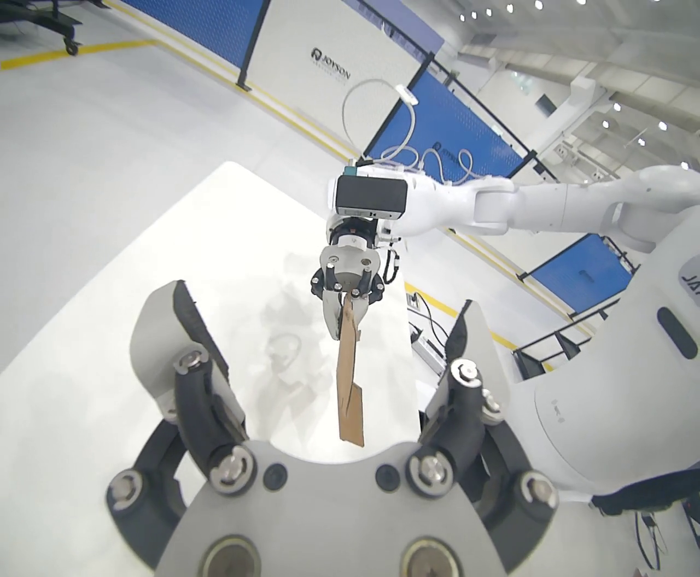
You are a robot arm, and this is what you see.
Q1. Estimate how far from the lens the spot at pixel (290,357) is. Give it in centimetres. Leave out the unit.
A1. 44

Q2. Which is farther out, the spot at pixel (77,389) or the spot at pixel (76,123)?
A2. spot at pixel (76,123)

Q3. Looking at this photo, what's the depth of the spot at pixel (371,12)? Give it in centimetres. Leave out the unit.
A3. 206

Q4. Tell me how far into the scene the spot at pixel (583,545) sits, measured from the camera. Give it in centimetres. Leave out the unit.
A4. 148

Q5. Depth check: is the spot at pixel (417,299) in front of the spot at pixel (398,65) from the camera's point of view? True or false?
A5. True.

Q6. If you measured straight from the spot at pixel (417,299) to the spot at pixel (371,12) with a ruler, what would you get? Give it in centimetres. Leave out the unit.
A6. 245

Q7. The spot at pixel (583,545) is how far from the spot at pixel (398,65)? Give it in centimetres. Leave out the unit.
A7. 397

